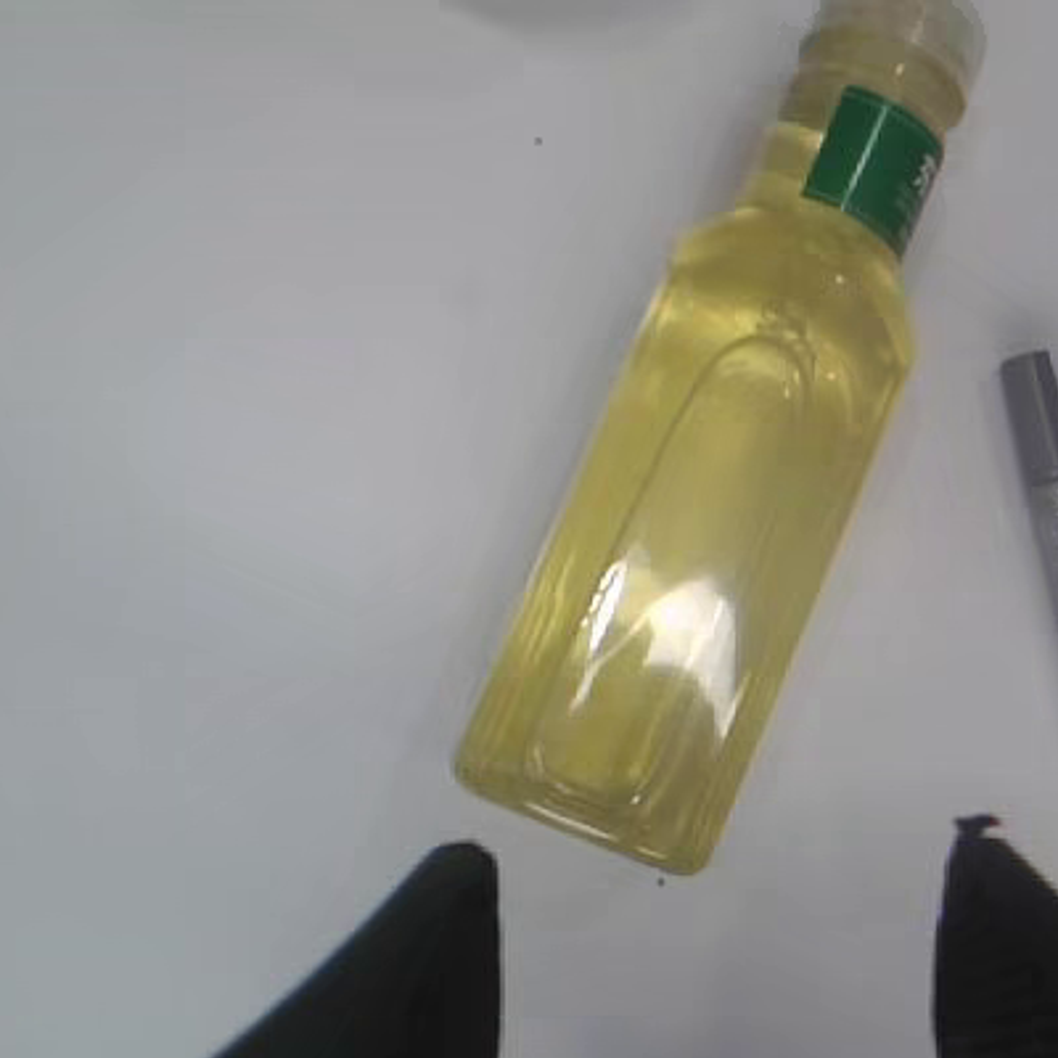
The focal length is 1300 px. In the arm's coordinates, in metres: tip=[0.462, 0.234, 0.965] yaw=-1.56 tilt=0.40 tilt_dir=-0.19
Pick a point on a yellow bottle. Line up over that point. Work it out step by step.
Yellow bottle: at (694, 530)
Going straight down, the gripper lands at: (643, 763)
Gap right in the image ≈ 0.011 m
Gap up in the image ≈ 0.049 m
Image right, in the arm's axes = (cos(yaw), sin(yaw)) = (cos(-1.56), sin(-1.56)) = (0.011, -1.000)
Image up, in the arm's axes = (-sin(yaw), cos(yaw)) = (1.000, 0.011)
Move = gap right * image right + gap up * image up = 0.011 * (0.011, -1.000) + 0.049 * (1.000, 0.011) = (0.049, -0.010) m
Target = tip + move = (0.462, 0.234) + (0.049, -0.010) = (0.511, 0.224) m
Length of the move = sqrt(0.049^2 + (-0.010)^2) = 0.050 m
Lined up to begin with (within 0.02 m)? 0.050 >= 0.02, so no
